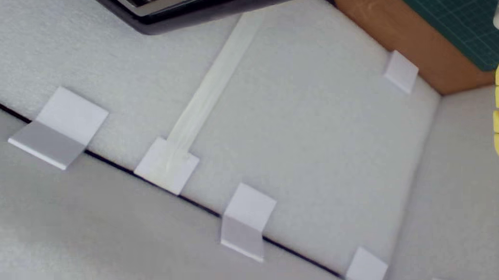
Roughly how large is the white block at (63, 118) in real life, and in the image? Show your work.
Physical span ≈ 9.2 cm
Endpoints: (38, 156), (79, 96)
Span in pixels = √((79 - 38)² + (156 - 96)²) = 73 px
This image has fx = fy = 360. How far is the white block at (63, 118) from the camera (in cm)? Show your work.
Distance = focal length × physical span / span in pixels = 360 × 9.2 / 73 = 45.4 cm
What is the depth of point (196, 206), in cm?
54.3
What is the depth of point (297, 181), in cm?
63.8
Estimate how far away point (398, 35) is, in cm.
72.6
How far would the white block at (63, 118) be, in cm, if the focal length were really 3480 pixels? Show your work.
Distance = focal length × physical span / span in pixels = 3480 × 9.2 / 73 = 438.6 cm
